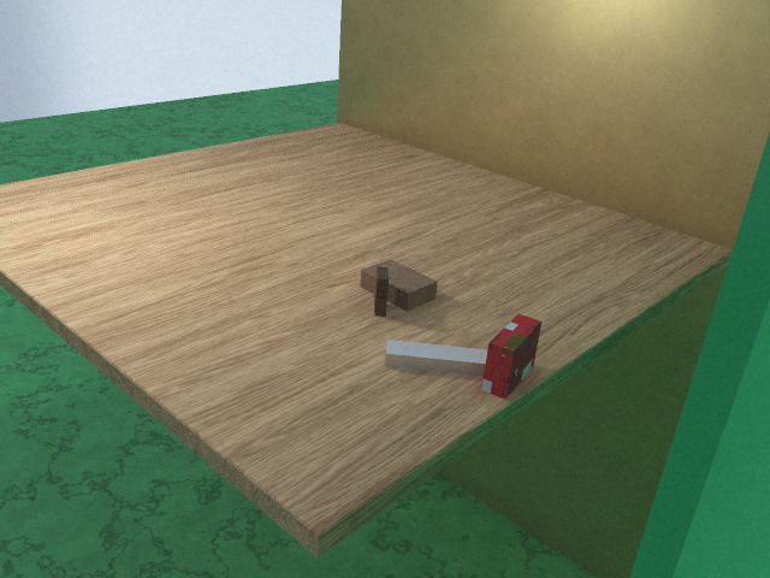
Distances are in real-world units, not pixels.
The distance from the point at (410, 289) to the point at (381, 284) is 2.2 inches.
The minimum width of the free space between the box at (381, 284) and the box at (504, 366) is 7.1 inches.
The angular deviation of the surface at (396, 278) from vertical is 89 deg.
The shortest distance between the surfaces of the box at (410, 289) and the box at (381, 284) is 0.3 inches.
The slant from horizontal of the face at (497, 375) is 90 deg.
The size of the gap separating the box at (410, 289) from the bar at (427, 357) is 4.3 inches.
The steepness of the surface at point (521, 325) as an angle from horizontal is 0 deg.
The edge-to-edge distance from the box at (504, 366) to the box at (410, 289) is 6.6 inches.
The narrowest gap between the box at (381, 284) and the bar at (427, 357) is 3.5 inches.
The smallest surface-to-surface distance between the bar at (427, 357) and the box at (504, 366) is 0.2 inches.
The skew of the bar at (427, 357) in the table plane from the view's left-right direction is 5 deg.
